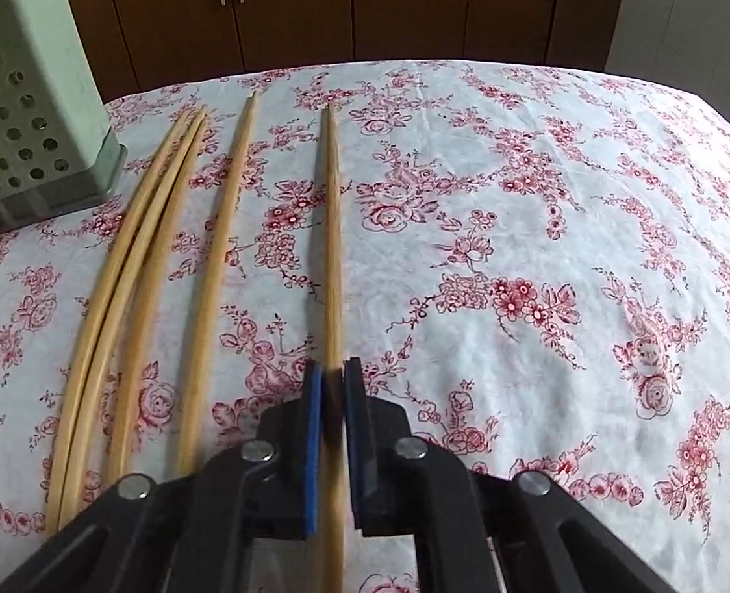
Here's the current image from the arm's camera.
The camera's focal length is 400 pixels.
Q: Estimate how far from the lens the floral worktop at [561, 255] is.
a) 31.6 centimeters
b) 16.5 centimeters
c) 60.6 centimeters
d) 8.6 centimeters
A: b)
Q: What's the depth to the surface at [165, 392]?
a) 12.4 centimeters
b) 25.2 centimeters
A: a)
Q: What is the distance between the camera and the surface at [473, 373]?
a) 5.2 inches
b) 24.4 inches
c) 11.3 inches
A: a)
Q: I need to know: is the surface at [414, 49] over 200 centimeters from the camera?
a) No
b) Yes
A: a)
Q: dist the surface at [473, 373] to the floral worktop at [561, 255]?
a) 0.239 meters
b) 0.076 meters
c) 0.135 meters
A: b)
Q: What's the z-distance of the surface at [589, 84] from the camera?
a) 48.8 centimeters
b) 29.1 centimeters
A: b)
